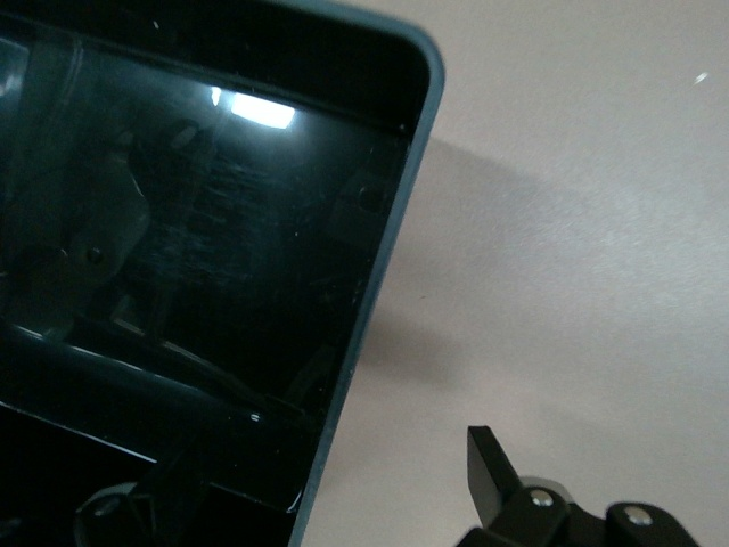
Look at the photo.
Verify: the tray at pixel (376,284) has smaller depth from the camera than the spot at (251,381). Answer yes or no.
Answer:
yes
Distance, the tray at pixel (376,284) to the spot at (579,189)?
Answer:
12.7cm
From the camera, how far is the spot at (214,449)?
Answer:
24.7cm
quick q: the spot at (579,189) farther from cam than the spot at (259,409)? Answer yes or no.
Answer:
no
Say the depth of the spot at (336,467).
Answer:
24.2cm
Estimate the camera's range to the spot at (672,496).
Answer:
21.8cm
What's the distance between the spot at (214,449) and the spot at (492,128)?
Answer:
22.4cm
